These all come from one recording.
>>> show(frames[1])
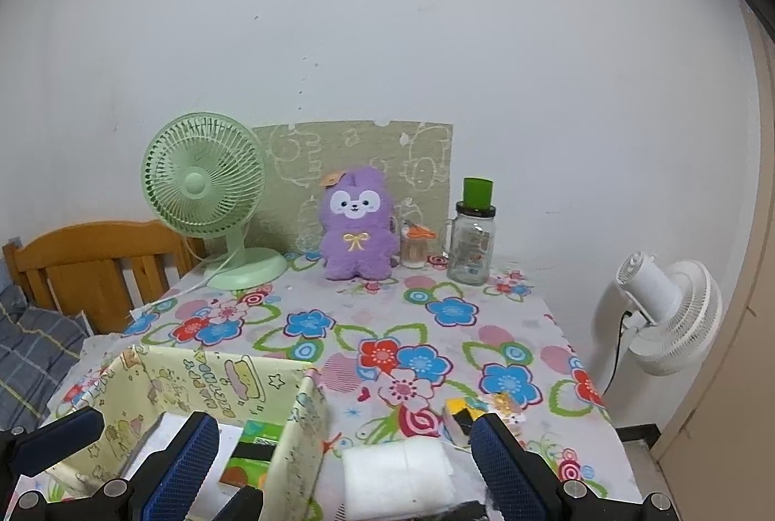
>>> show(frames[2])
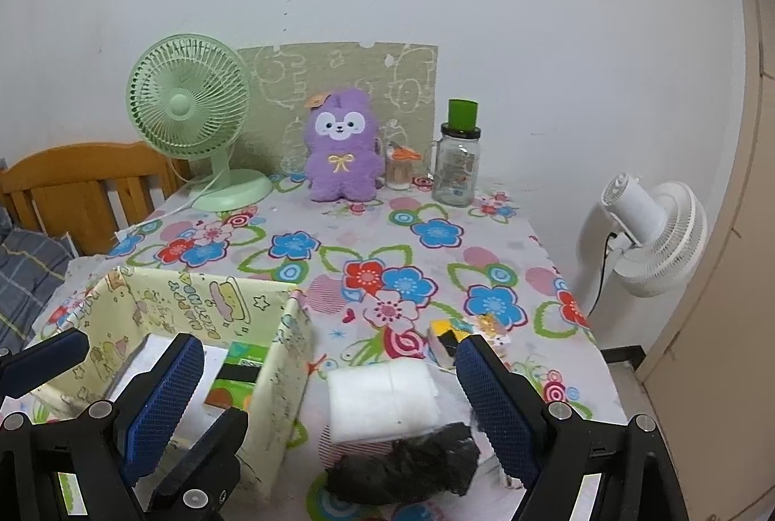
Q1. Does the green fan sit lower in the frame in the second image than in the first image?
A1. no

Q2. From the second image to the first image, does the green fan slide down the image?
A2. yes

